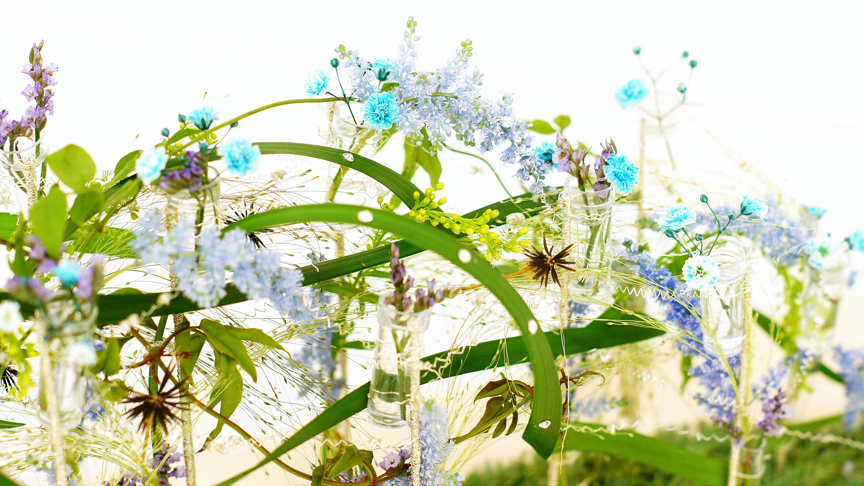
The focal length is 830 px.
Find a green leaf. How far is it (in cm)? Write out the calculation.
Position in the image: (466, 367)
Opposite edges: (220, 484), (663, 332)
Size in pixels = √((663 - 220)² + (484 - 332)²) = 468 px
Real size ≈ 28.0 cm
Distance = focal length × real size / size in pixels = 830 × 28.0 / 468 = 49.7 cm
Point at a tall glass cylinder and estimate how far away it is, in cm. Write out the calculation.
Position in the image: (394, 365)
Opposite edges: (385, 429), (390, 294)
Size in pixels = √((390 - 385)² + (429 - 294)²) = 135 px
Real size ≈ 7.2 cm
Distance = focal length × real size / size in pixels = 830 × 7.2 / 135 = 44.3 cm
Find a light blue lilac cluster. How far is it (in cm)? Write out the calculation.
Position in the image: (441, 102)
Opposite edges: (337, 50), (541, 163)
Size in pixels = √((541 - 337)² + (163 - 50)²) = 233 px
Real size ≈ 13.9 cm
Distance = focal length × real size / size in pixels = 830 × 13.9 / 233 = 49.5 cm
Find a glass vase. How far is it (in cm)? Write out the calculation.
Position in the image: (66, 356)
Opposite edges: (64, 429), (67, 294)
Size in pixels = √((67 - 64)² + (429 - 294)²) = 135 px
Real size ≈ 5.9 cm
Distance = focal length × real size / size in pixels = 830 × 5.9 / 135 = 36.3 cm
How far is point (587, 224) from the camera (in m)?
0.504
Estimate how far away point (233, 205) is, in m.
0.467
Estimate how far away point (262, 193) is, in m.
0.458
